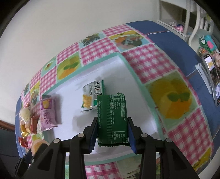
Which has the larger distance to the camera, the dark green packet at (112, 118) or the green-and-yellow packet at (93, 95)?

The green-and-yellow packet

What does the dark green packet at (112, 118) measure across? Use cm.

About 3.7 cm

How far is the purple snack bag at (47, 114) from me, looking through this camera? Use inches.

About 7.2 in

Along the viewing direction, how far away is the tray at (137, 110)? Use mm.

About 166 mm

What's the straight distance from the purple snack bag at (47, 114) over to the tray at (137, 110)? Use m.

About 0.233 m

